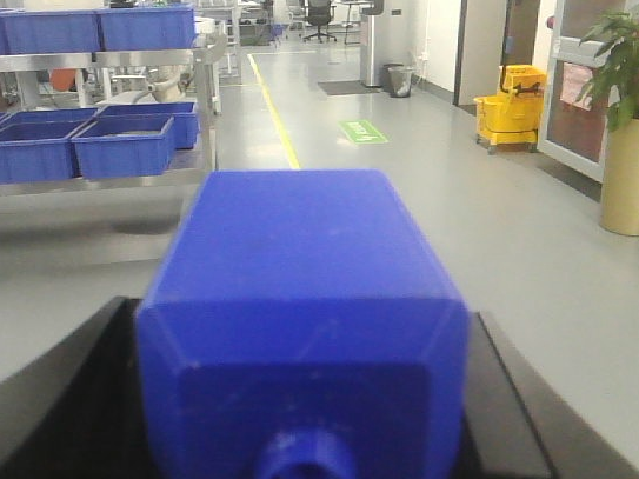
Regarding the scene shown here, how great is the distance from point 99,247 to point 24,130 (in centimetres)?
63.1

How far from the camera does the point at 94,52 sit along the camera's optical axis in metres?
2.141

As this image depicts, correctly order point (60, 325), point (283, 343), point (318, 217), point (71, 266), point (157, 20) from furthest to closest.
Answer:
point (71, 266) > point (157, 20) > point (60, 325) > point (318, 217) > point (283, 343)

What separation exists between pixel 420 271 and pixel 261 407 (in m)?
0.029

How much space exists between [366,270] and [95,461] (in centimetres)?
4.7

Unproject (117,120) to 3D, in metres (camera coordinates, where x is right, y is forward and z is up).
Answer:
(-0.926, 2.649, 0.547)

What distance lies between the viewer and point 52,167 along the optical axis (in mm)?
2215

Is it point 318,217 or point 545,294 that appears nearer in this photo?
point 318,217

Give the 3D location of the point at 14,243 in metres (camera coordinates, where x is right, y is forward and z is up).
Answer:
(-1.368, 2.599, -0.016)

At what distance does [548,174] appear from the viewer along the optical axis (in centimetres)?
342.4

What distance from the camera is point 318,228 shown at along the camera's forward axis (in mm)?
98

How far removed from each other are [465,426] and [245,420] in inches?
1.16

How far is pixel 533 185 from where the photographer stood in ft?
10.671

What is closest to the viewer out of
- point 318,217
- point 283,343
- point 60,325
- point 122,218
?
point 283,343

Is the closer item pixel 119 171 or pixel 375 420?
pixel 375 420

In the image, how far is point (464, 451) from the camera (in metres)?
0.081

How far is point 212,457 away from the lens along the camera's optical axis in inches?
3.09

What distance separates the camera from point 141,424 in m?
0.093

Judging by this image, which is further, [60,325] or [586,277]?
[586,277]

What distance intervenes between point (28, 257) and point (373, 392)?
2698mm

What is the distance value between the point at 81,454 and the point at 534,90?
395.0 cm

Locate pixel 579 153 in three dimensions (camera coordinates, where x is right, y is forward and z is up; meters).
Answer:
(1.367, 3.180, 0.455)

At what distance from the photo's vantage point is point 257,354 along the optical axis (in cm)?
7.4
